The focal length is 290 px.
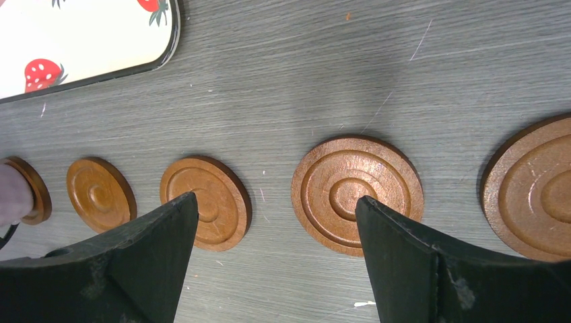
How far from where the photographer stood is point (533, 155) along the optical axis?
0.622 ft

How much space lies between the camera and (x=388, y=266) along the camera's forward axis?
4.11 inches

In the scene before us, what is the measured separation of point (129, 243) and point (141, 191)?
0.971ft

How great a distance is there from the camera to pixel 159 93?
0.293 m

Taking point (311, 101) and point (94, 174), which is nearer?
point (311, 101)

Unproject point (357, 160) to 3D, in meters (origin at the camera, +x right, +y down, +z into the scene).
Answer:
(0.060, -0.004, 0.232)

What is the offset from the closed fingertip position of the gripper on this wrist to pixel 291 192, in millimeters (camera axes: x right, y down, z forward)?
(12, 7, 114)

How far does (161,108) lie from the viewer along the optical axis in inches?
11.73

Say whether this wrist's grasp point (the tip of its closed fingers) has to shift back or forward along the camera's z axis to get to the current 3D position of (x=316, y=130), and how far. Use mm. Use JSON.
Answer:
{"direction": "forward", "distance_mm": 98}

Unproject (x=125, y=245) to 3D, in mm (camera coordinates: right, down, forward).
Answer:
(-44, 23, 82)

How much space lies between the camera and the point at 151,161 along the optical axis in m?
0.329

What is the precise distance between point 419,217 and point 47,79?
0.419m

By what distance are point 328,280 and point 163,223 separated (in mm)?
230

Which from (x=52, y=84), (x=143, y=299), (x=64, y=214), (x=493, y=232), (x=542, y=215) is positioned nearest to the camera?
(x=143, y=299)

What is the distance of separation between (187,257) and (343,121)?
0.160 meters

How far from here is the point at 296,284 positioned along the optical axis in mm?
312

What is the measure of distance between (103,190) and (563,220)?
451 mm

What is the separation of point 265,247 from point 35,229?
0.422m

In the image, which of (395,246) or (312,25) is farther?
(312,25)

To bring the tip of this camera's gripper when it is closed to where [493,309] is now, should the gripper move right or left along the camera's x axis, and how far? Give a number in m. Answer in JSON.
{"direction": "right", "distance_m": 0.045}

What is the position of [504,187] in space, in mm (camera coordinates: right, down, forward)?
(156, 16, 202)

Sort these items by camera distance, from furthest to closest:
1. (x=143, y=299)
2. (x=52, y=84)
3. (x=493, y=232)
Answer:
(x=52, y=84) → (x=493, y=232) → (x=143, y=299)

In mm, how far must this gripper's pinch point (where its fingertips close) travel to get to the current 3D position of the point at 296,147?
116

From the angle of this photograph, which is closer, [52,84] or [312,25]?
[312,25]

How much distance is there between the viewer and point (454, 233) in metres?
0.235

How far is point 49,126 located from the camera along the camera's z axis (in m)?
0.373

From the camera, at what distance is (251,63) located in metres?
0.248
